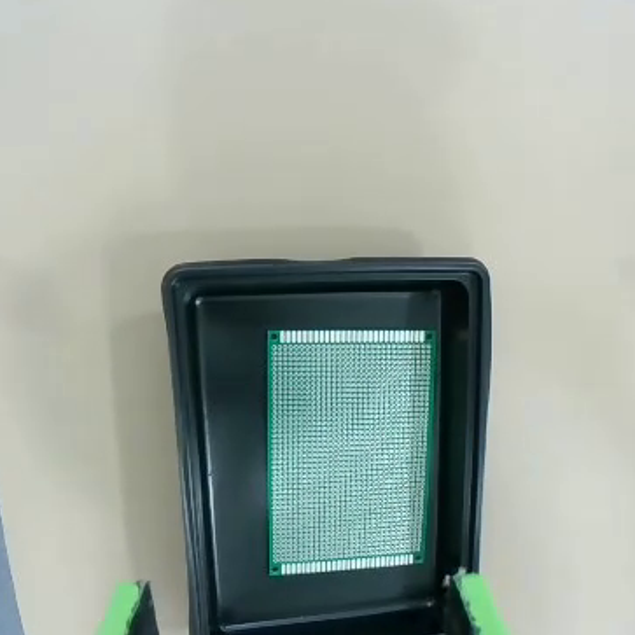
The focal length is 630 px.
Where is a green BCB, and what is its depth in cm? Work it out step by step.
Position in the image: (350, 450)
Edges: (351, 329), (351, 569)
Span in the image = 569 - 329 = 240 px
True span ~ 11.9 cm
Depth = focal length * true span / span in the image = 630 * 11.9 / 240 = 31.2 cm
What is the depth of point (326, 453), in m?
0.295
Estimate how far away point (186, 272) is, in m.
0.239
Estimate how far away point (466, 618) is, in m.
0.123
